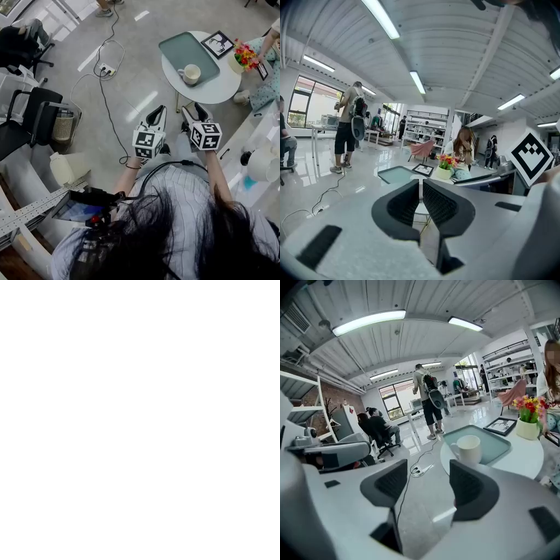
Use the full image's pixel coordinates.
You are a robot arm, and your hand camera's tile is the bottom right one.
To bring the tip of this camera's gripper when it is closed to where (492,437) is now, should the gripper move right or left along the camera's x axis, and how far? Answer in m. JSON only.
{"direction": "right", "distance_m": 0.363}

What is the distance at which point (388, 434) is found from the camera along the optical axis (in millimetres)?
1846

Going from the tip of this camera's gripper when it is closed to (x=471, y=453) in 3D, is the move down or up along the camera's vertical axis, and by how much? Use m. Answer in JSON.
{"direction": "down", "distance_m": 0.056}

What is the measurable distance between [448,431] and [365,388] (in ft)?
15.59

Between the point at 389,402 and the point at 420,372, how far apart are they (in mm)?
3512

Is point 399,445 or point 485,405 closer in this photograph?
point 399,445

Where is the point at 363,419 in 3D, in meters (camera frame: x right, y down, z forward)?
(-1.174, -0.003, 1.572)

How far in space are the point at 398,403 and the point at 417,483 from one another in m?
4.36

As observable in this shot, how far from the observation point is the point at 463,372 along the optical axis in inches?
184.72

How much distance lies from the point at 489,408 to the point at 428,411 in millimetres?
2299

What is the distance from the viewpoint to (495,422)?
1.381 ft

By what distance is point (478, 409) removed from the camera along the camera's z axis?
8.648 ft

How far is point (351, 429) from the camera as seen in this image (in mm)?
1696

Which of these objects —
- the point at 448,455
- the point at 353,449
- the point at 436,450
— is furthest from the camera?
the point at 436,450

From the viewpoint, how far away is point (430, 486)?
0.82 metres

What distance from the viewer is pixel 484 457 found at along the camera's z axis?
0.818 ft

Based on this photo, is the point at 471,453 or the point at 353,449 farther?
the point at 471,453

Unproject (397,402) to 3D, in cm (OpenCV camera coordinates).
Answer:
(-130.2, -103.6, 473.2)

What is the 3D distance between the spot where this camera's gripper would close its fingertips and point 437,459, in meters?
1.32

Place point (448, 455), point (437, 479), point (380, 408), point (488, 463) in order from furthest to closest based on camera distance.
point (380, 408) → point (437, 479) → point (448, 455) → point (488, 463)

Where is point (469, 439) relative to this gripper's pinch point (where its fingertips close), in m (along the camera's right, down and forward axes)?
(0.176, 0.020, 0.158)

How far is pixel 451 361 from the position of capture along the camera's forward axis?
4.04 m

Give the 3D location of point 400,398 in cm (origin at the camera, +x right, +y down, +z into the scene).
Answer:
(-117.1, -122.3, 470.1)

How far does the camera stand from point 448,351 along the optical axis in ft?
9.92

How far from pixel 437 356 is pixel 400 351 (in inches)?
68.51

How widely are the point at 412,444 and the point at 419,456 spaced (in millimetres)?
606

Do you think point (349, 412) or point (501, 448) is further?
point (349, 412)
